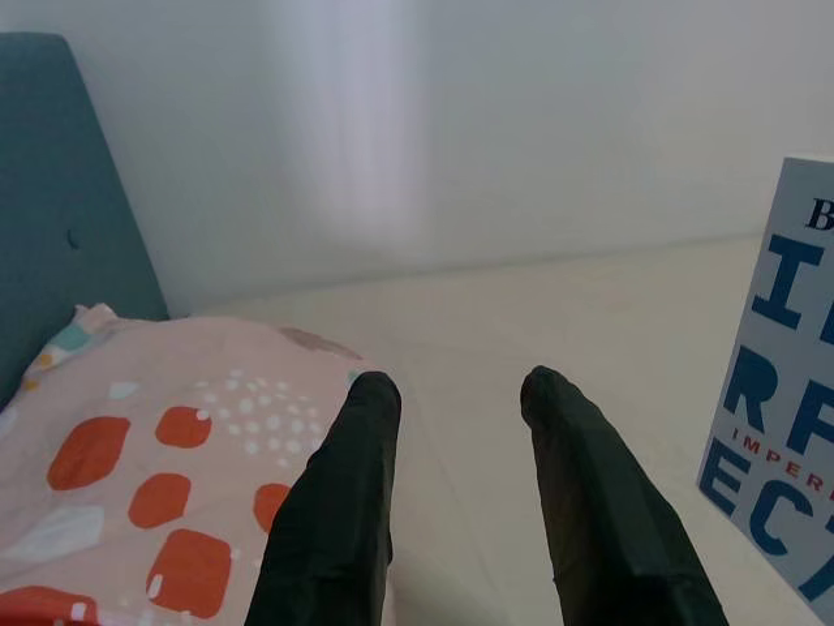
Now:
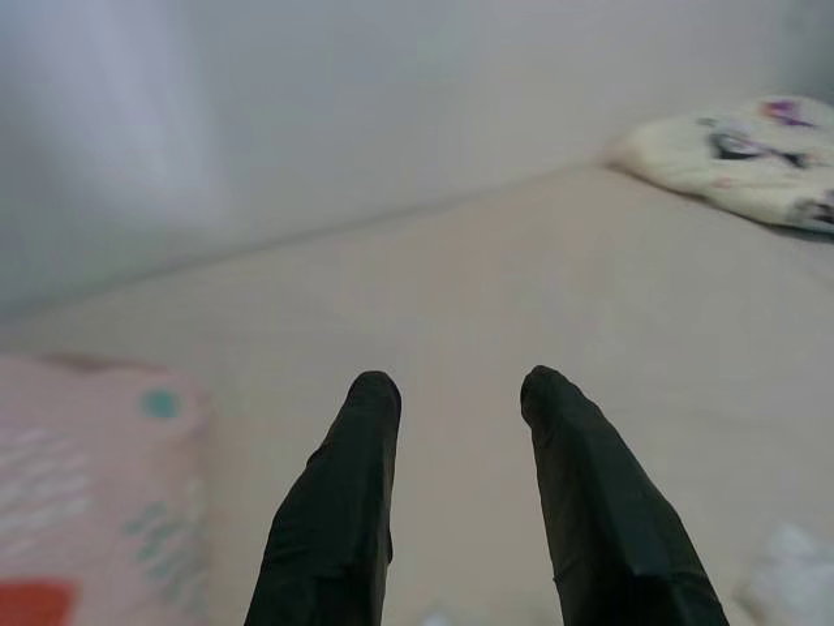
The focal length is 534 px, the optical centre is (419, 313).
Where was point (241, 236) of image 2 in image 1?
[415, 255]
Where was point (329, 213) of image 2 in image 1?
[493, 245]
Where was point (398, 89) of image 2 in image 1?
[575, 142]
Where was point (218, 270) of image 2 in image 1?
[392, 282]
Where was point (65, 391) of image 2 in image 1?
[296, 357]
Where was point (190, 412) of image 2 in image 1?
hidden
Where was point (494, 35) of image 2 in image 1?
[673, 101]
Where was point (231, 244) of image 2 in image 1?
[405, 261]
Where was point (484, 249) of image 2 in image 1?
[637, 296]
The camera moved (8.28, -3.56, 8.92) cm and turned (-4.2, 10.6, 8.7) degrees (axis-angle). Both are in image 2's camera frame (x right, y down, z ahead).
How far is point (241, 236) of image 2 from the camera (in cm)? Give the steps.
Same point in image 1: (415, 255)
Lens distortion: small
With the camera's turn undone = (415, 255) rotated by (4.2, -10.6, -8.7) degrees = (303, 222)
Parallax in x = 303 - 241 = 62 px
Pixels from centre = 303 - 419 = -116 px
Depth = (focal length * move right - pixels from centre * move ahead) / parallax = (534 * 8.28 - (-116) * 8.92) / 62 = (4421.52 - (-1034.72)) / 62 = 5456.24 / 62 = 88.0 cm
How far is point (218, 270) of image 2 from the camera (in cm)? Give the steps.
Same point in image 1: (392, 282)
Lens distortion: small
With the camera's turn undone = (392, 282) rotated by (4.2, -10.6, -8.7) degrees = (283, 253)
Parallax in x = 283 - 218 = 65 px
Pixels from centre = 283 - 419 = -136 px
Depth = (focal length * move right - pixels from centre * move ahead) / parallax = (534 * 8.28 - (-136) * 8.92) / 65 = (4421.52 - (-1213.12)) / 65 = 5634.64 / 65 = 86.7 cm
